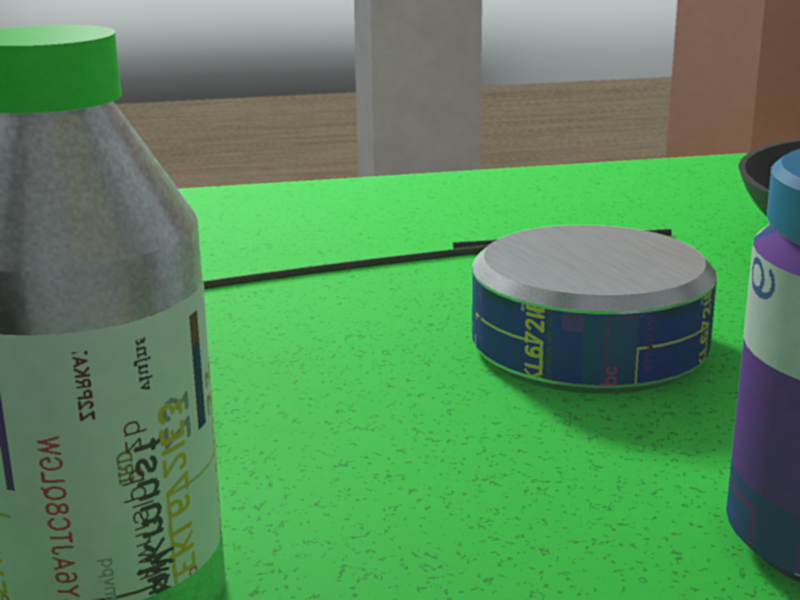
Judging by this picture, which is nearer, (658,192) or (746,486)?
(746,486)

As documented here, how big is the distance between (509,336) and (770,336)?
5.09 inches

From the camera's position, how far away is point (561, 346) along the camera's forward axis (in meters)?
0.375

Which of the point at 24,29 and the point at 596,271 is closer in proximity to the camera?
the point at 24,29

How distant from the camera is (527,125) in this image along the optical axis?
4188mm

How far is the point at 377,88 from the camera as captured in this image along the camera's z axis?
2617 millimetres

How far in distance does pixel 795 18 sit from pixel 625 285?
1.470 meters

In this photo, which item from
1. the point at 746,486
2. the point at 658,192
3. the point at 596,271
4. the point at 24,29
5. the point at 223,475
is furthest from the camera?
the point at 658,192

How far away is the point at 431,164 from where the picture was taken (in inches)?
106.51

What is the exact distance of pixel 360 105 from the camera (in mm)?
2794

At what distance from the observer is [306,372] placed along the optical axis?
401mm

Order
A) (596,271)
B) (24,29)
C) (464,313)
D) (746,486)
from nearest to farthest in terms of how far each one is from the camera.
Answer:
(24,29) < (746,486) < (596,271) < (464,313)

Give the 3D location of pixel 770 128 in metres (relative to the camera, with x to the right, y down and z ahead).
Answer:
(0.563, -0.260, 1.748)

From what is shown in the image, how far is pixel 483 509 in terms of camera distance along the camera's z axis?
315 mm

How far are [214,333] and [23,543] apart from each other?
0.196 meters

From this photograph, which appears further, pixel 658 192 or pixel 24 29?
pixel 658 192

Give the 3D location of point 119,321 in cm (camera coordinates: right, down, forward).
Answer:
(-5.6, 0.4, 23.0)

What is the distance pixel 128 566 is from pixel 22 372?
5.0 cm

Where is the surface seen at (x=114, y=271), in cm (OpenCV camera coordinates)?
(-5.6, -0.6, 22.6)

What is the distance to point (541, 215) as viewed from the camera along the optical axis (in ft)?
1.887

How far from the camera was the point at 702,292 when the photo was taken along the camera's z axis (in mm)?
381

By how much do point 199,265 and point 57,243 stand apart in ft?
0.119

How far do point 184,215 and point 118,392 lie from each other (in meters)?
0.040
